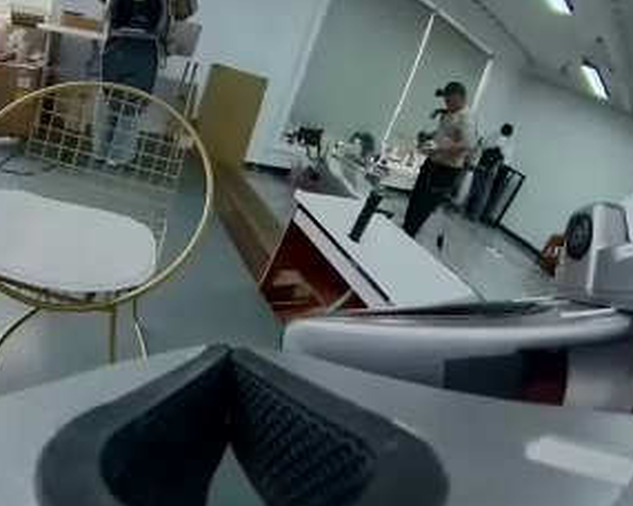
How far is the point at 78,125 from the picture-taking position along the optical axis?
73.06 inches

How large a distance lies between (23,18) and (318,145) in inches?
121.09

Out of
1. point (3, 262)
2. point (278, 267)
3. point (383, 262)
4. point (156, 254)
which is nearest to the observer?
point (3, 262)

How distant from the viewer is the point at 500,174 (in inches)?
212.50

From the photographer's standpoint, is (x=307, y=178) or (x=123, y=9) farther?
(x=307, y=178)

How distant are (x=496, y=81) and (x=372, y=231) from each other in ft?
16.20

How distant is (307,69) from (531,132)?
3942 millimetres

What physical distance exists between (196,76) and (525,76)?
204.80 inches

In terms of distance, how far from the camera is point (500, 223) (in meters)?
5.57

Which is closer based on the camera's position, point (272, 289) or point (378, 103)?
point (272, 289)

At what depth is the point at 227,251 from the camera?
151.9 cm

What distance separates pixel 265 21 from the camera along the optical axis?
2480mm

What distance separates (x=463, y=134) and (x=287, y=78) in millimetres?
1768

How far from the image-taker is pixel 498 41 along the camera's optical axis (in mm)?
4205

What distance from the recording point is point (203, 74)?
2484mm

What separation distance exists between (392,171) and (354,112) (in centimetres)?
96.1

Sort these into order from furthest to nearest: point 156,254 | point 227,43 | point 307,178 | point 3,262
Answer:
1. point 307,178
2. point 227,43
3. point 156,254
4. point 3,262

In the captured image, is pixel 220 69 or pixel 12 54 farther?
pixel 220 69

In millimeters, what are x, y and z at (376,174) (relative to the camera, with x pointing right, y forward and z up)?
(745, 4078, 934)

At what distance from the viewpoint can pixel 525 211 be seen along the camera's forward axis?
17.082ft

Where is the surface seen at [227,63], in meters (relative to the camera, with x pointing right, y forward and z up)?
(-0.714, 2.534, 1.646)

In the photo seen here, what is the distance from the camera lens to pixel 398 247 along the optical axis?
121.0cm

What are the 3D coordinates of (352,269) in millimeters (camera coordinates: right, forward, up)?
(109, 1065, -51)
